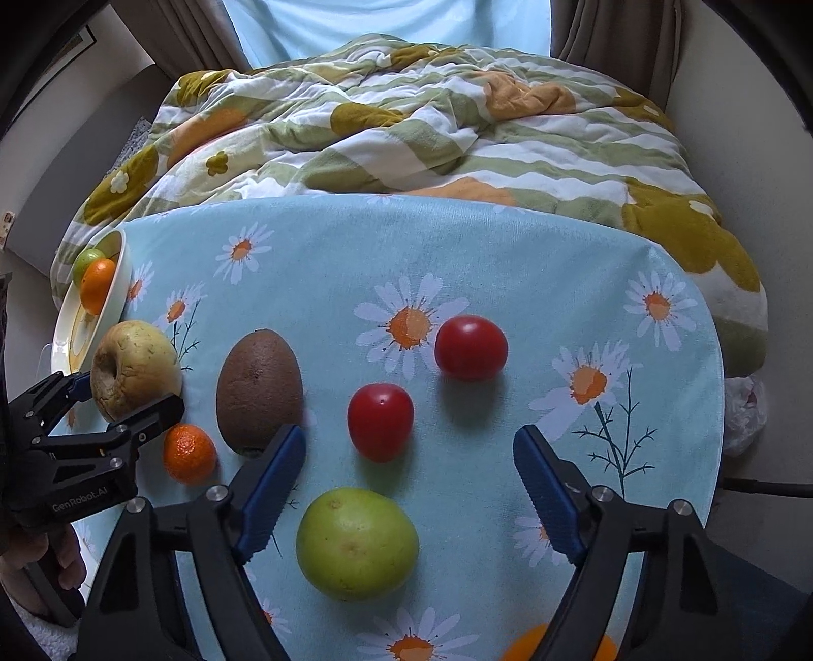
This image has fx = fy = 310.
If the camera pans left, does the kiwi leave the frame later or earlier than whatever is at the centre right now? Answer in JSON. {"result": "later"}
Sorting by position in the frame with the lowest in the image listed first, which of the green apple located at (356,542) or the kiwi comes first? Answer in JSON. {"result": "the green apple"}
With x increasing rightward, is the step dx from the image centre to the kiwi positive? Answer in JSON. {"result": "no"}
